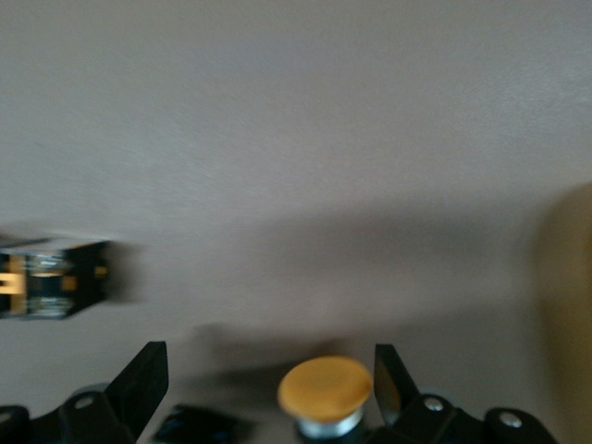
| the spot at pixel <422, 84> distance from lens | 16 centimetres |
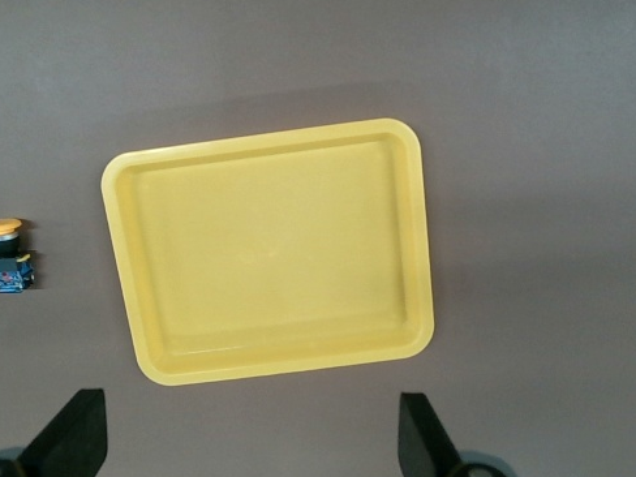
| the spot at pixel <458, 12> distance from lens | 52 centimetres |
